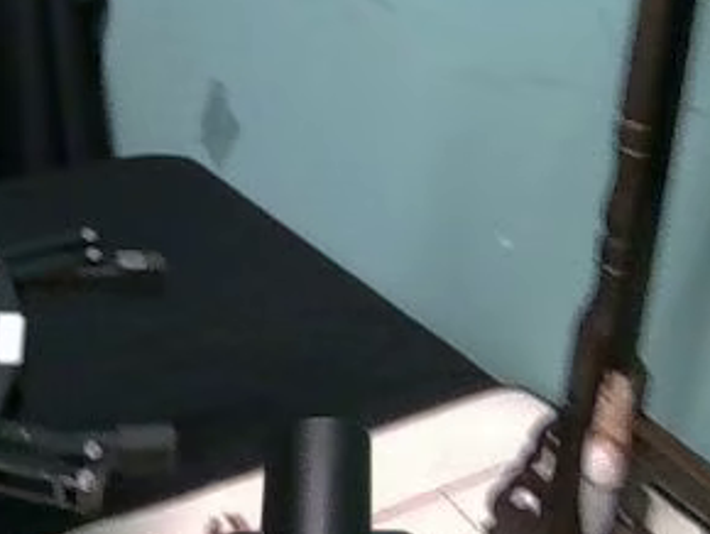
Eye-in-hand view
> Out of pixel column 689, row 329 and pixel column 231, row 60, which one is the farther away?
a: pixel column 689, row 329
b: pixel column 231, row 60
b
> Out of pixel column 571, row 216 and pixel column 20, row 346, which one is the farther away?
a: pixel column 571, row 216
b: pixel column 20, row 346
a
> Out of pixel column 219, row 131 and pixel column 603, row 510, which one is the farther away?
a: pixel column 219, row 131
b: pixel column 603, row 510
a
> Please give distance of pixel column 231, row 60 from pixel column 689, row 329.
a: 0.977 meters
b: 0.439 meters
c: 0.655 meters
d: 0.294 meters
b
